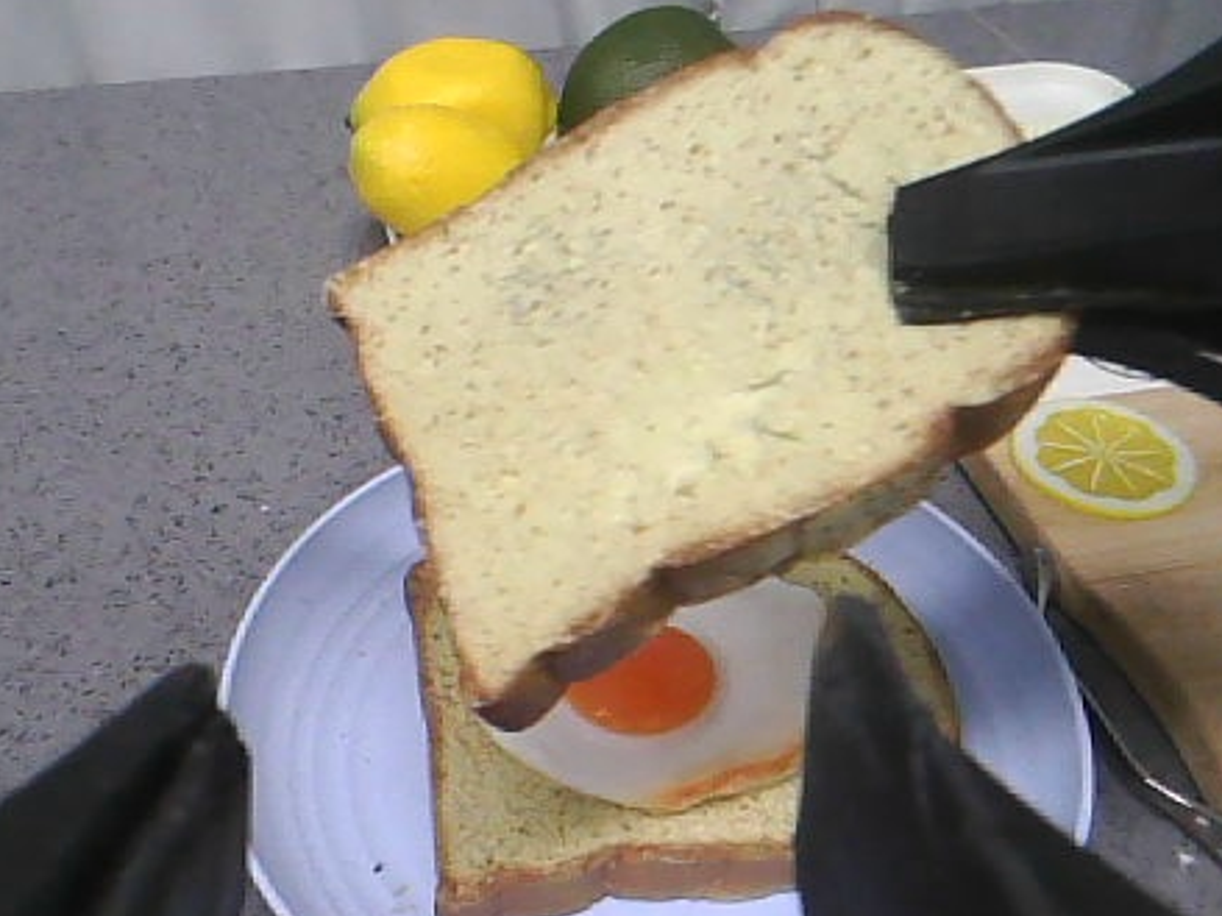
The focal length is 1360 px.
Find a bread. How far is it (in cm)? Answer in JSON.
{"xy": [649, 385], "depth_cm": 27.9}
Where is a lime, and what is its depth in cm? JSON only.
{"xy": [655, 40], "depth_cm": 59.2}
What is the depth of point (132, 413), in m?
0.50
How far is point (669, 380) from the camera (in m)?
0.28
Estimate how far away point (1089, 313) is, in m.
0.25
